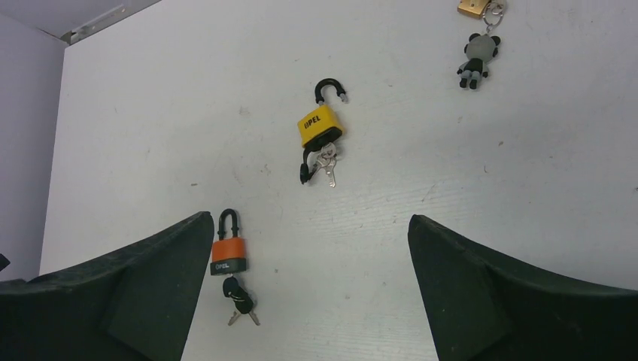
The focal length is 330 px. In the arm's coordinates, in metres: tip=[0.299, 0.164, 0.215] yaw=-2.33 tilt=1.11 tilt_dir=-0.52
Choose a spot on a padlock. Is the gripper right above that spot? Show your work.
Padlock: at (229, 262)
Spot straight below the gripper: (403, 231)
Offset right in the picture ≈ -0.207 m
Offset up in the picture ≈ -0.035 m
Picture right, in the arm's axes = (cos(yaw), sin(yaw)) = (cos(-2.33), sin(-2.33)) = (-0.688, -0.725)
Picture up, in the arm's axes = (-sin(yaw), cos(yaw)) = (0.725, -0.688)
Move = offset right · picture right + offset up · picture up = -0.207 · (-0.688, -0.725) + (-0.035) · (0.725, -0.688) = (0.117, 0.174) m
Target = tip + move = (0.299, 0.164) + (0.117, 0.174) = (0.416, 0.338) m
Length of the move = √(0.117² + 0.174²) = 0.210 m
Lined up (within 0.02 m)? 0.210 ≥ 0.02, so no
